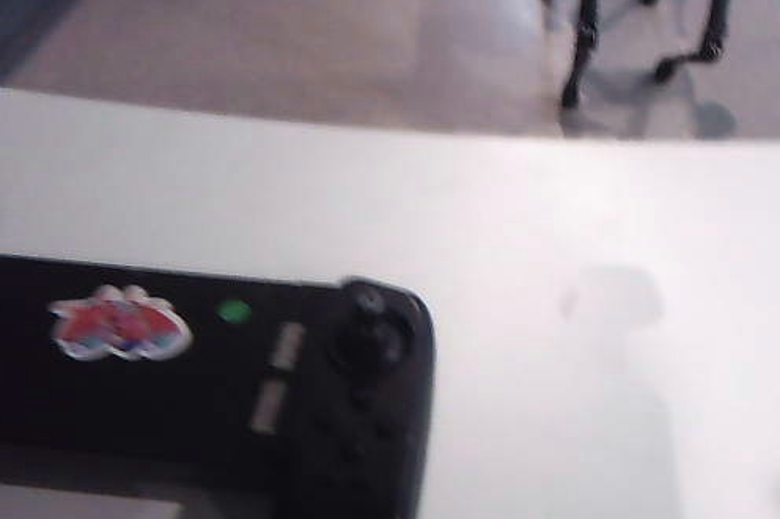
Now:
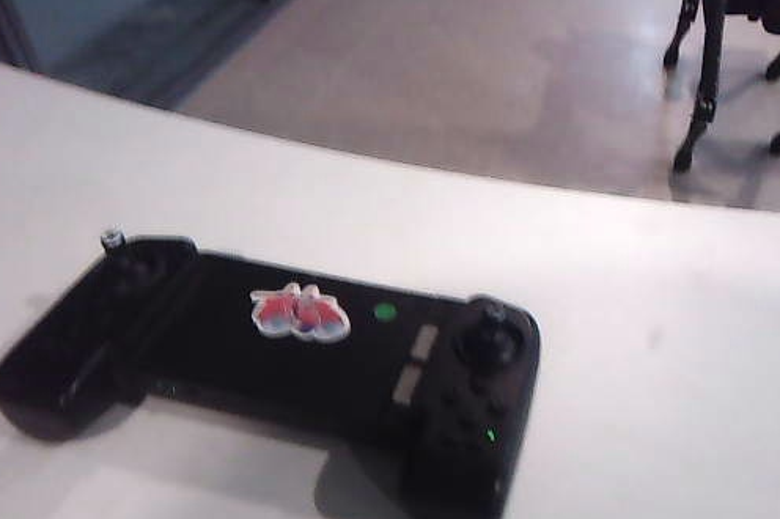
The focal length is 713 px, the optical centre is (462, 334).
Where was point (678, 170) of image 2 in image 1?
[566, 106]
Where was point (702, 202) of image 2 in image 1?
[593, 138]
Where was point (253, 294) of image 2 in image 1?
[55, 307]
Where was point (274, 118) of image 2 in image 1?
[126, 79]
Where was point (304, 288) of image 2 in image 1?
[124, 291]
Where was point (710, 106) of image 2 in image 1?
[591, 34]
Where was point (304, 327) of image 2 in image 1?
[127, 344]
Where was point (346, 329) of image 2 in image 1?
[185, 339]
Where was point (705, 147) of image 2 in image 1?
[591, 79]
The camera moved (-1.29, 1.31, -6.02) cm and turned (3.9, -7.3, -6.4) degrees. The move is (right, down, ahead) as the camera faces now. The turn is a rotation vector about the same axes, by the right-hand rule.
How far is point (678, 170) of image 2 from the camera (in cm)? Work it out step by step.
In image 1: (566, 106)
Lens distortion: small
With the camera's turn undone = (566, 106) rotated by (-3.9, 7.3, 6.4) degrees = (681, 171)
Disparity in x = 681 - 678 = 3 px, too small to triangulate
Depth ≈ 165.9 cm
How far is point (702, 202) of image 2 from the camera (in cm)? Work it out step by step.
In image 1: (593, 138)
Lens distortion: small
With the camera's turn undone = (593, 138) rotated by (-3.9, 7.3, 6.4) degrees = (706, 205)
Disparity in x = 706 - 702 = 4 px, too small to triangulate
Depth ≈ 157.6 cm
